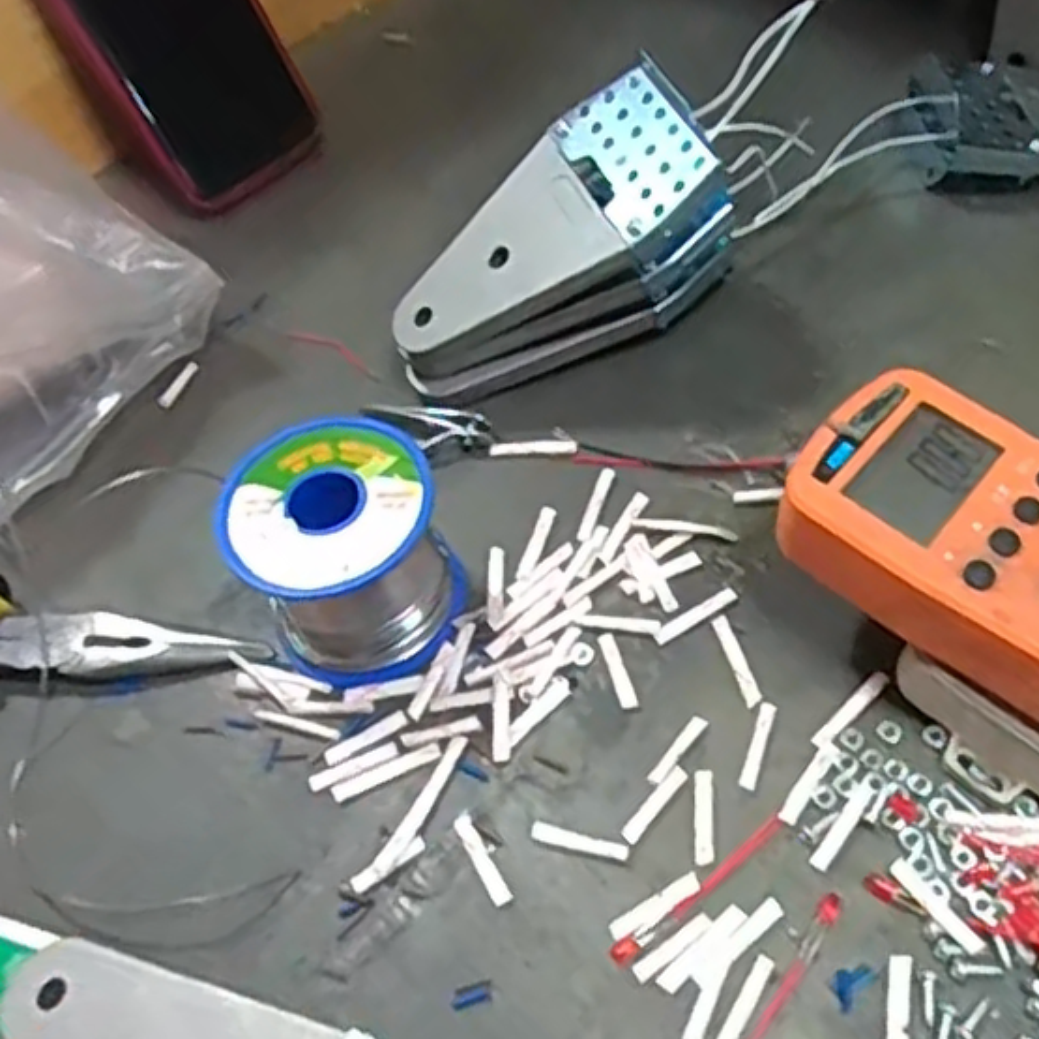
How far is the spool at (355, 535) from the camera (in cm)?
35.6
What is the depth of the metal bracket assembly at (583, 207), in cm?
42.3
